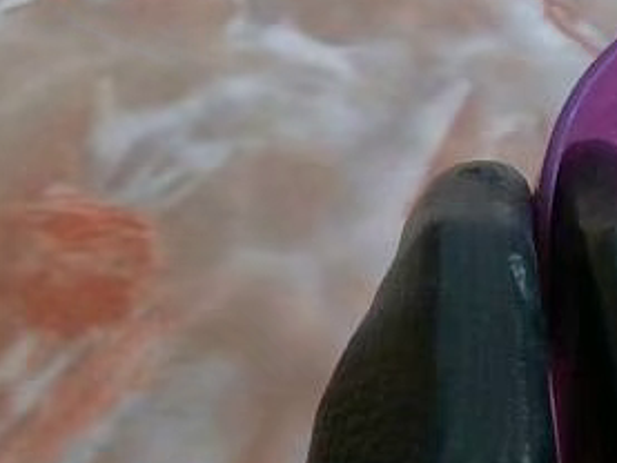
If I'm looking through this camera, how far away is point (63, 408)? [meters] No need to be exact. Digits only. 0.22
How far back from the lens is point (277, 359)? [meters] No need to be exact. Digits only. 0.22
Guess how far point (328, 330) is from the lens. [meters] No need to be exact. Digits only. 0.23
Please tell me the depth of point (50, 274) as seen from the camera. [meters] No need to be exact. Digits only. 0.23
